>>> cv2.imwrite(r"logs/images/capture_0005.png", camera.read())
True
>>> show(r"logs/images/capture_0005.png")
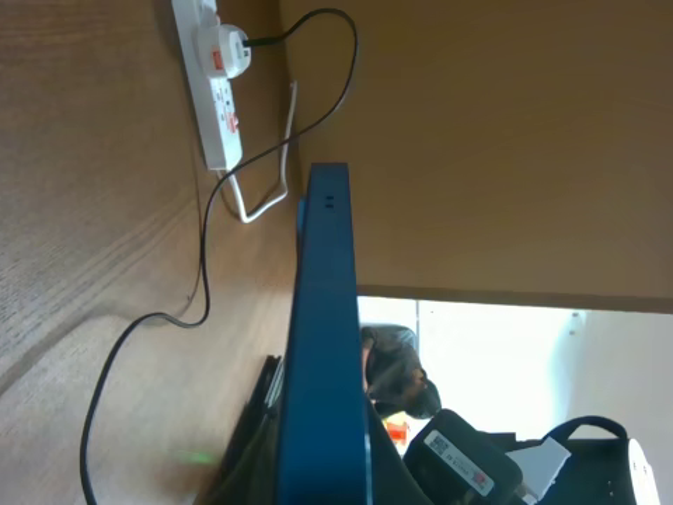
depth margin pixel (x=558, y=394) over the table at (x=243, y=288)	98.7 inches.
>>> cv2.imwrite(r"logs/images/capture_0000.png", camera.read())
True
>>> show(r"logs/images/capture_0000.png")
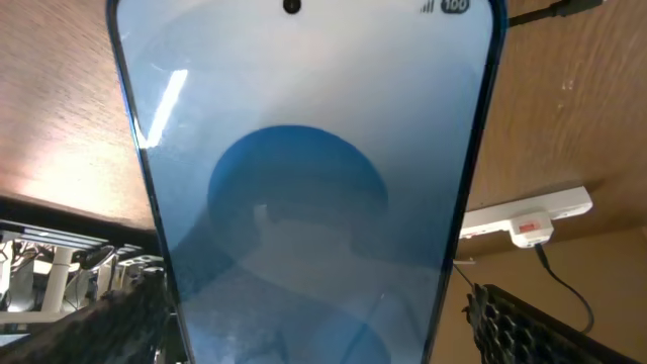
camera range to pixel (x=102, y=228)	16.1 inches.
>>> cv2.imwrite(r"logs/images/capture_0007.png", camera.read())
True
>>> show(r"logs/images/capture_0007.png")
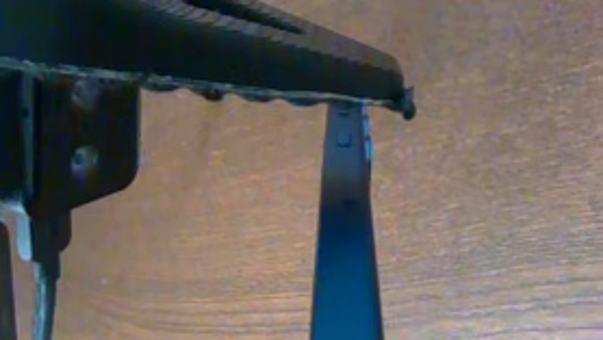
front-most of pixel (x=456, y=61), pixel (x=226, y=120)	Pixel (x=456, y=61).
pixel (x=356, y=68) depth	4.1 inches.
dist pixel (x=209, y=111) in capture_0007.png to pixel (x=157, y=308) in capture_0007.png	5.9 inches.
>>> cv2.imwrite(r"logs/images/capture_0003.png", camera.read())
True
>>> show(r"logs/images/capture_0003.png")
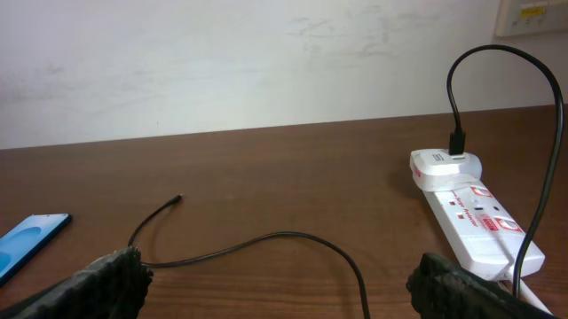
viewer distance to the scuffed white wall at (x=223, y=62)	22.7 inches.
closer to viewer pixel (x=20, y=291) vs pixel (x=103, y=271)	Pixel (x=103, y=271).
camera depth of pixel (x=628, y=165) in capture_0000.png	15.1 inches.
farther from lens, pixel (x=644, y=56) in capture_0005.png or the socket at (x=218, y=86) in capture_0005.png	Pixel (x=644, y=56) in capture_0005.png.
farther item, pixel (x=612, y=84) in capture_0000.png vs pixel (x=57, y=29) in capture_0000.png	Pixel (x=612, y=84) in capture_0000.png.
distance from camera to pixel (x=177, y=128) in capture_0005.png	18.0 inches.
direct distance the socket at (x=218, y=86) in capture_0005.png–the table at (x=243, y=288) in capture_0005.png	10.6 inches.
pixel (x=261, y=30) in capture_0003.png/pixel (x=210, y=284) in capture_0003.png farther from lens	Pixel (x=261, y=30) in capture_0003.png.
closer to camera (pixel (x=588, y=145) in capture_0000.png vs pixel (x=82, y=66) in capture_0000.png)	Pixel (x=82, y=66) in capture_0000.png.
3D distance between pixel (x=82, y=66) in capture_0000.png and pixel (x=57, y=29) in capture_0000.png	0.9 inches.
